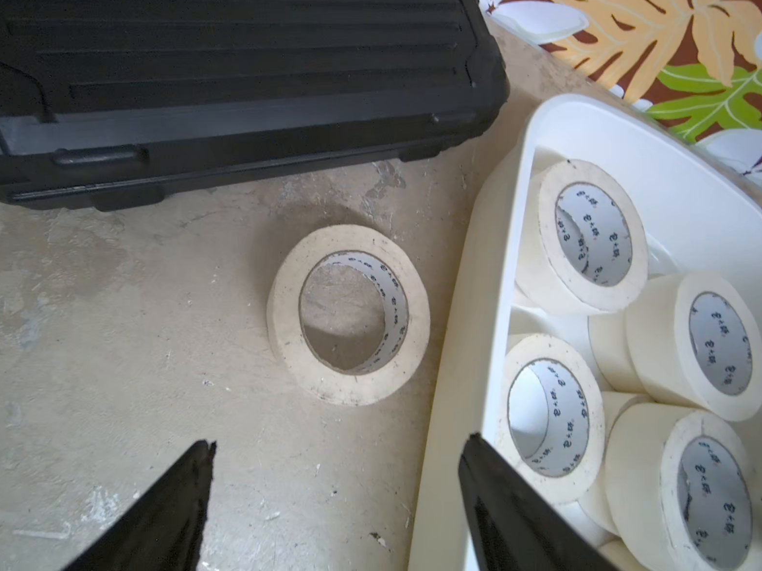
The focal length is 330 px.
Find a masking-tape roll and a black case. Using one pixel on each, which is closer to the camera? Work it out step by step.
Masking-tape roll: at (566, 262), depth ≈ 23.8 cm
Black case: at (106, 98), depth ≈ 16.6 cm
Comparison: 16.6 < 23.8
Closer: black case
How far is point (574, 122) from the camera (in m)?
0.270
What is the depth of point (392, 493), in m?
0.240
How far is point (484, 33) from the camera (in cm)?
26.0
